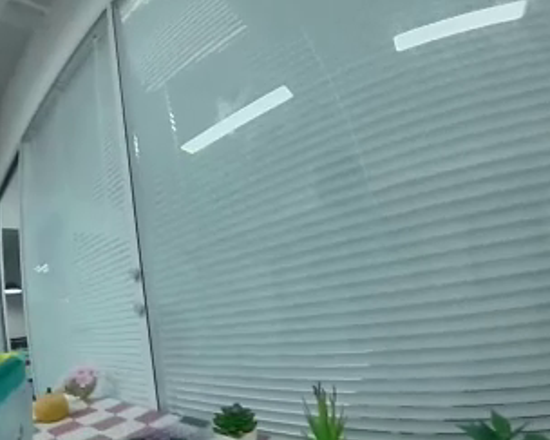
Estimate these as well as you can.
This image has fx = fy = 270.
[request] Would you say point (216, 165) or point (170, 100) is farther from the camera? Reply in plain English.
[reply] The more distant is point (170, 100).
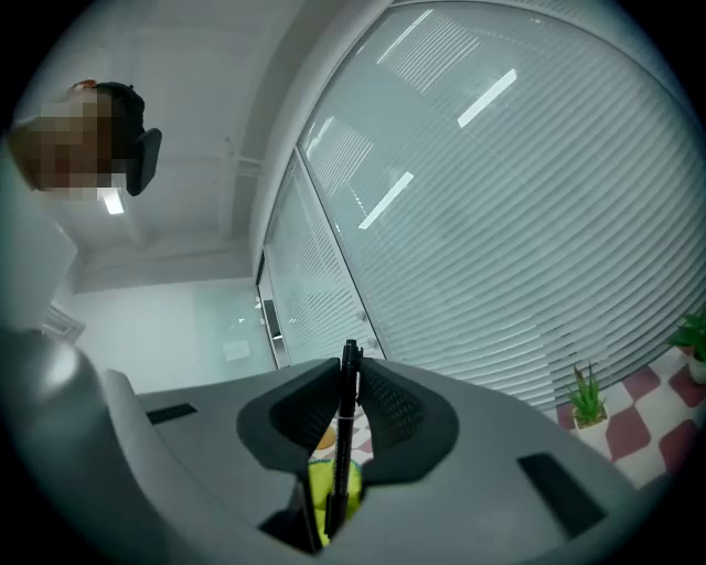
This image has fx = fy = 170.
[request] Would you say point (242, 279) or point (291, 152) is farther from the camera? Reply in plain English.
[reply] The more distant is point (242, 279).
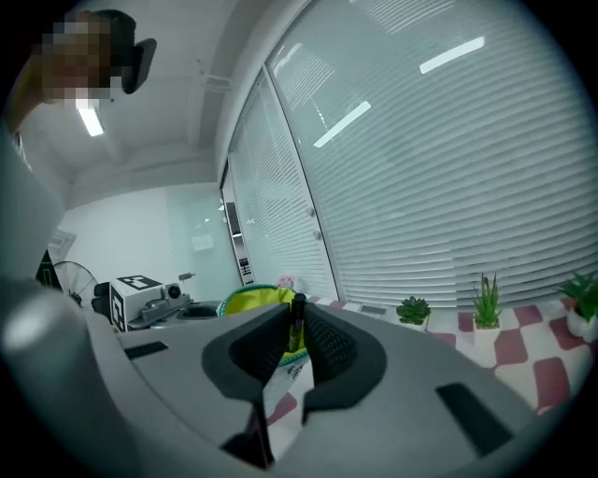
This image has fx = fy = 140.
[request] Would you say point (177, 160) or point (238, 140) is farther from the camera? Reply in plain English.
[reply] The more distant is point (177, 160).
